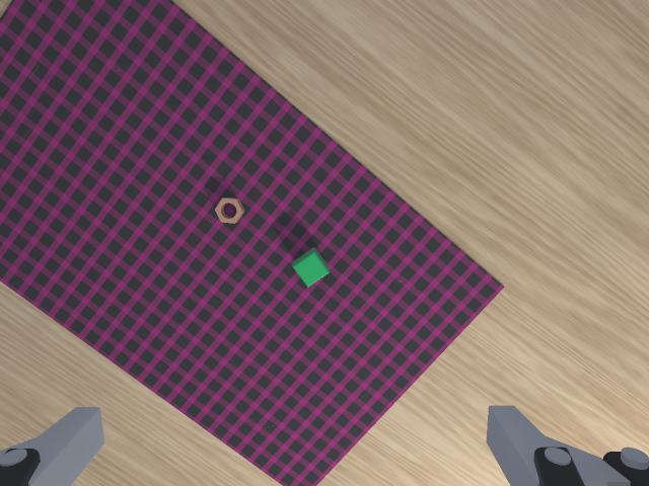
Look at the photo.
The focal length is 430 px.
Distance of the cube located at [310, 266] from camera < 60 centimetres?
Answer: yep
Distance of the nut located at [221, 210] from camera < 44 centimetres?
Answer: yep
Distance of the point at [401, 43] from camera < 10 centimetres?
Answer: nope
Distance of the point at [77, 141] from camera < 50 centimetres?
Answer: yep
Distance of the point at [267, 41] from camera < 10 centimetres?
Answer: nope
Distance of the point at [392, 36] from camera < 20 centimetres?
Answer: nope
